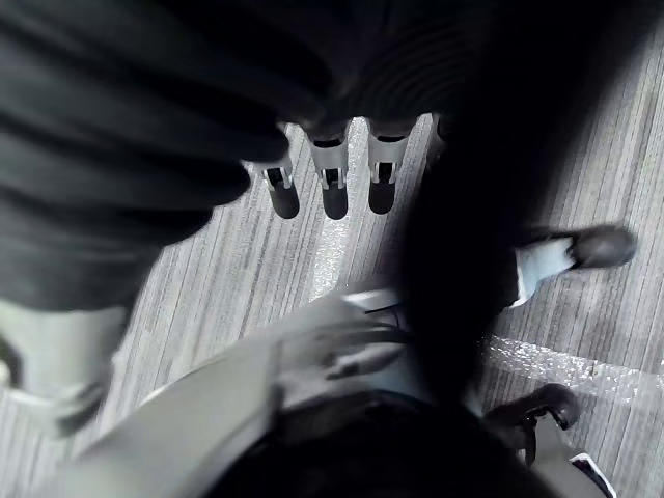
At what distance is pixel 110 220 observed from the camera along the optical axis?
0.065 metres

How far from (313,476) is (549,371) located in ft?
1.867

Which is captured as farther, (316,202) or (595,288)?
(316,202)

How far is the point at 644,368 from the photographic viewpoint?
1.587 ft

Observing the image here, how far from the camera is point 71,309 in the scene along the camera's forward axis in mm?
82

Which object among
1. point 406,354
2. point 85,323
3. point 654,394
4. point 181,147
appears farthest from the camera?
point 654,394

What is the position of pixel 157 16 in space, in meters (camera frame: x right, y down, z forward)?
(-0.023, -0.034, 0.043)

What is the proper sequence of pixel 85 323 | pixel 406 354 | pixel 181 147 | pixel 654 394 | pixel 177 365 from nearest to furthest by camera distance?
pixel 181 147
pixel 85 323
pixel 406 354
pixel 654 394
pixel 177 365

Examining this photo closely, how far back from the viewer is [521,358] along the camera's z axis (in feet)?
1.759

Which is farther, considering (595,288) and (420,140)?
(420,140)

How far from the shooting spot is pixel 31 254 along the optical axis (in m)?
0.066

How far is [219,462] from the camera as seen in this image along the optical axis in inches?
4.88

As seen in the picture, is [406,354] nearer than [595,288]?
Yes

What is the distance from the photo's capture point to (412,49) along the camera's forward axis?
6.5 centimetres

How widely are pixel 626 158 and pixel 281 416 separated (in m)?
0.703

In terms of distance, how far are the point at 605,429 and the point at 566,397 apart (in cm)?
7.8

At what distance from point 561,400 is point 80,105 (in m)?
0.646

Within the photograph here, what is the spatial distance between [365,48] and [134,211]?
0.058 meters

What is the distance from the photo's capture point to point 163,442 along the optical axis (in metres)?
0.133

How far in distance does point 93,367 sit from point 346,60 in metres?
0.139

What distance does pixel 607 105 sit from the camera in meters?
0.542

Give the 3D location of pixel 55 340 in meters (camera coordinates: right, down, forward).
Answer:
(-0.075, 0.022, 0.088)

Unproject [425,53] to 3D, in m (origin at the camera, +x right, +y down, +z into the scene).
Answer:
(0.022, -0.045, 0.067)
